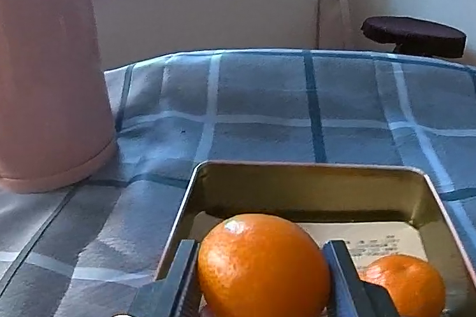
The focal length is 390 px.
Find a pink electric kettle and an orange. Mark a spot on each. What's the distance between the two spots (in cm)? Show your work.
Pink electric kettle: at (37, 117), depth ~ 27.5 cm
Orange: at (263, 275), depth ~ 9.4 cm
Offset in the image plane ~ 18.5 cm
Depth offset = 27.5 - 9.4 = 18.1 cm
Straight-line distance = sqrt(offset in the image plane**2 + depth offset**2) = sqrt(18.5**2 + 18.1**2) = 25.9 cm
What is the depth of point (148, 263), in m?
0.226
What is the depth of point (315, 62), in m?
0.427
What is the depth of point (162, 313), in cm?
8.1
